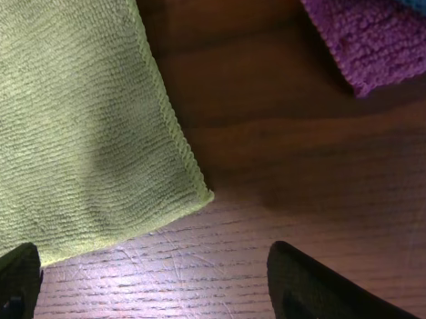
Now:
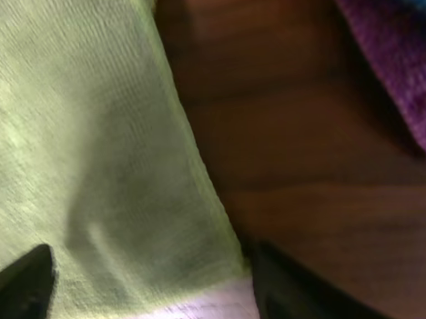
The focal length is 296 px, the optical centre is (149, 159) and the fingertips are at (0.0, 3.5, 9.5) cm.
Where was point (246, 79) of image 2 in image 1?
[208, 32]
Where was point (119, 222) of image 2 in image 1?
[103, 157]
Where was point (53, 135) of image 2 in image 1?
[46, 86]
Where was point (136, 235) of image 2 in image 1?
[117, 169]
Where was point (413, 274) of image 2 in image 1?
[346, 191]
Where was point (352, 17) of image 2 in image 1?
out of view
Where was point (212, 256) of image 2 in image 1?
[180, 188]
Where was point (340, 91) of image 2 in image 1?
[288, 39]
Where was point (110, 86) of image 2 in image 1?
[94, 39]
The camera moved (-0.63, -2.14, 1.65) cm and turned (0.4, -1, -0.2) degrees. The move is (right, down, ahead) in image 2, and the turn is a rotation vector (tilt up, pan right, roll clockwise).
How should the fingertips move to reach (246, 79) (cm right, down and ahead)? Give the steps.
In image 1: (208, 32)
Lens distortion: small
With the camera's turn undone = (208, 32) rotated by (-0.4, 1, 0.2) degrees = (214, 34)
Shift in y = 34 - 79 = -45 px
Pixels from centre = 34 - 159 = -125 px
Depth = (focal length · move down - pixels from centre · move ahead) / shift = (296 · (-2.14) - (-125) · 1.65) / (-45) = (-633.44 - (-206.25)) / (-45) = -427.19 / (-45) = 9.5 cm
Right of the camera = (x - centre x) · depth / focal length = (246 - 149) · 9.5 / 296 = 3.1 cm
Down from the camera = (y - centre y) · depth / focal length = (79 - 159) · 9.5 / 296 = -2.6 cm
Offset = (right, down, depth) - fingertips = (3.1, -2.6, 9.5) - (0.0, 3.5, 9.5) = (3.1, -6.1, 0.0) cm
Would the fingertips close on that exact spot? no
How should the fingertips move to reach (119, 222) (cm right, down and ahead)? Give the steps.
In image 1: (103, 157)
Lens distortion: small
With the camera's turn undone = (103, 157) rotated by (-0.4, 1, 0.2) degrees = (108, 159)
Shift in y = 159 - 222 = -63 px
Pixels from centre = 159 - 159 = 0 px
Depth = (focal length · move down - pixels from centre · move ahead) / shift = (296 · (-2.14) - 0 · 1.65) / (-63) = (-633.44 - 0) / (-63) = -633.44 / (-63) = 10.1 cm
Right of the camera = (x - centre x) · depth / focal length = (119 - 149) · 10.1 / 296 = -1.0 cm
Down from the camera = (y - centre y) · depth / focal length = (222 - 159) · 10.1 / 296 = 2.1 cm
Offset = (right, down, depth) - fingertips = (-1.0, 2.1, 10.1) - (0.0, 3.5, 9.5) = (-1.0, -1.4, 0.6) cm
Would the fingertips close on that exact spot? maybe
